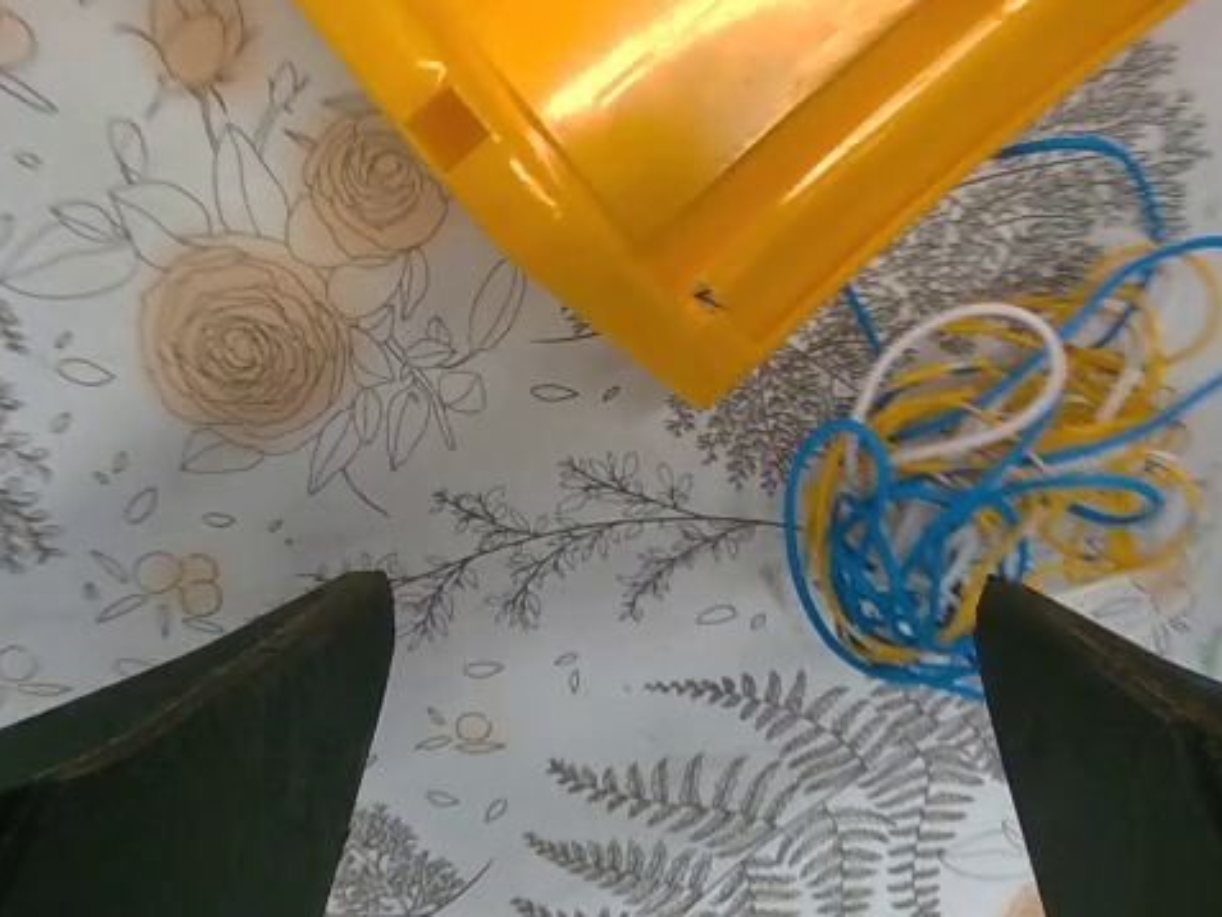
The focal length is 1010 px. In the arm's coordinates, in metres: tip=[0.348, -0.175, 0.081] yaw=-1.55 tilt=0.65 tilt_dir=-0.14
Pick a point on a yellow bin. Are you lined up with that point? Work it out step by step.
Yellow bin: at (695, 75)
Where the gripper would land if lowered straight down: (654, 497)
Offset right in the picture ~ 0.008 m
Offset up in the picture ~ 0.082 m
Picture right, in the arm's axes = (cos(yaw), sin(yaw)) = (cos(-1.55), sin(-1.55)) = (0.021, -1.000)
Picture up, in the arm's axes = (-sin(yaw), cos(yaw)) = (1.000, 0.021)
Move = offset right * picture right + offset up * picture up = 0.008 * (0.021, -1.000) + 0.082 * (1.000, 0.021) = (0.082, -0.006) m
Goal = tip + move = (0.348, -0.175) + (0.082, -0.006) = (0.430, -0.181) m
Length of the move = sqrt(0.082**2 + (-0.006)**2) = 0.082 m
Lined up (within 0.02 m)? 0.082 >= 0.02, so no
